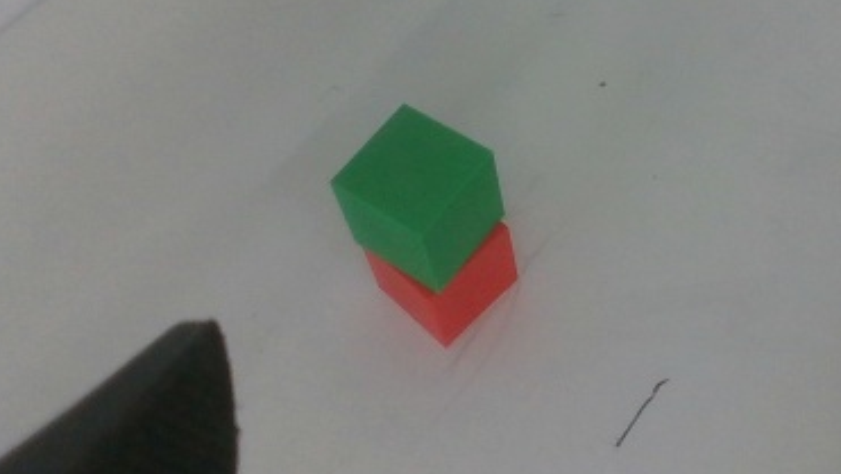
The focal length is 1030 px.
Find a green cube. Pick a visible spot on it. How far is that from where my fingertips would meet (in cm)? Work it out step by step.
Where the fingertips would meet: pixel (550, 397), depth ≈ 11.9 cm
Green cube: pixel (418, 193), depth ≈ 42.0 cm
Forward = object depth − fingertip depth = 42.0 − 11.9 = 30.1 cm
Right of the fingertips ≈ -4.4 cm
Down from the fingertips ≈ -0.5 cm
Total distance = √(forward² + right² + down²) = √(30.1² + (-4.4)² + (-0.5)²) = 30.4 cm
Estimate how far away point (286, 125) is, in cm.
63.1
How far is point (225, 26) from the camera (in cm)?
69.1
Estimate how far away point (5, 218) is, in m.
0.611
